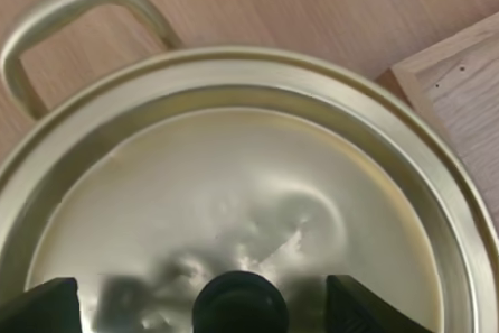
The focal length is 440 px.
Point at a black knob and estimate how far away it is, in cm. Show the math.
Position in the image: (239, 329)
Edges: (193, 329), (288, 332)
Span in the image = sqrt((288 - 193)^2 + (332 - 329)^2) = 95 px
Physical span: about 2.3 cm
Distance = focal length * physical span / span in the image = 440 * 2.3 / 95 = 10.7 cm
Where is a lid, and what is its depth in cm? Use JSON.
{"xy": [252, 185], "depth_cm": 13.8}
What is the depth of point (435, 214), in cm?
14.0
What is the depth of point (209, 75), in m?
0.138
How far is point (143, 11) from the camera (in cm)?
13.2
